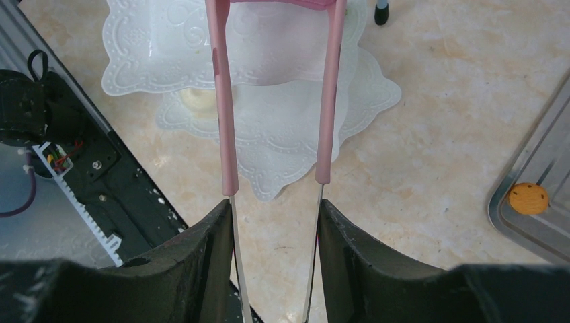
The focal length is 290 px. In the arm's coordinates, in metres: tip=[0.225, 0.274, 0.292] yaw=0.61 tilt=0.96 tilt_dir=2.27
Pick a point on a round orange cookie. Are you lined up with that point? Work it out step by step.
Round orange cookie: at (527, 194)
Spot straight below the gripper: (305, 194)
Offset right in the picture ≈ 0.287 m
Offset up in the picture ≈ -0.001 m
Picture right, in the arm's axes = (cos(yaw), sin(yaw)) = (cos(0.61), sin(0.61)) = (0.820, 0.573)
Picture up, in the arm's axes = (-sin(yaw), cos(yaw)) = (-0.573, 0.820)
Move = offset right * picture right + offset up * picture up = 0.287 * (0.820, 0.573) + (-0.001) * (-0.573, 0.820) = (0.236, 0.164) m
Goal = tip + move = (0.225, 0.274) + (0.236, 0.164) = (0.461, 0.438) m
Distance to move = sqrt(0.236^2 + 0.164^2) = 0.287 m
Lined up (within 0.02 m)? 0.287 >= 0.02, so no
